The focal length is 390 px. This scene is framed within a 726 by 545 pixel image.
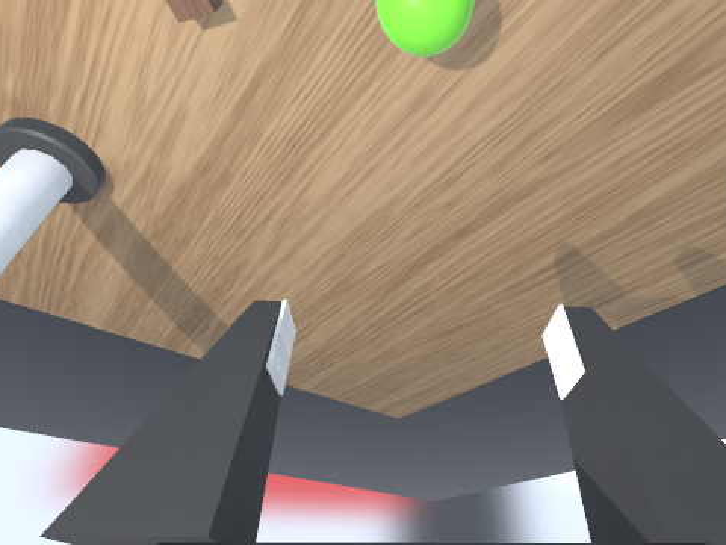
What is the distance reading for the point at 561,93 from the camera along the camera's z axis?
13.21 inches

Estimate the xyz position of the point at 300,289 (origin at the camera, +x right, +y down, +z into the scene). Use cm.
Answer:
(-8.8, 2.5, 58.6)

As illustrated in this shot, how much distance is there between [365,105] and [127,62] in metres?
0.200

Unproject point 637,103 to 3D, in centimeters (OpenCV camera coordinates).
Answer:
(25.1, -15.4, 33.6)

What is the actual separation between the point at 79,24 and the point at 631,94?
1.514 feet

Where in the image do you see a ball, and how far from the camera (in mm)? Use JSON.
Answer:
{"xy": [424, 23], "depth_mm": 247}

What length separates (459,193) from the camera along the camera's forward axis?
16.91 inches

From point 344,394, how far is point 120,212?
0.566 meters

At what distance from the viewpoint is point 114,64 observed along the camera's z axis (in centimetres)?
35.5

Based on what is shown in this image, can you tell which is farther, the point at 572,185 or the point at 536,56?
the point at 572,185

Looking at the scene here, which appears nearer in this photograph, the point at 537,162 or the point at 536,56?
the point at 536,56

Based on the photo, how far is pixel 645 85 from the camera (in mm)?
323

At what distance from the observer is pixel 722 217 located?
42.7 centimetres

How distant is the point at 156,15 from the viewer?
32.2 centimetres

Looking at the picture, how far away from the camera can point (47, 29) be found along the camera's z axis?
338 mm

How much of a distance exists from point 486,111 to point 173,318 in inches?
22.16

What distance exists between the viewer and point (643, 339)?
194.2 cm
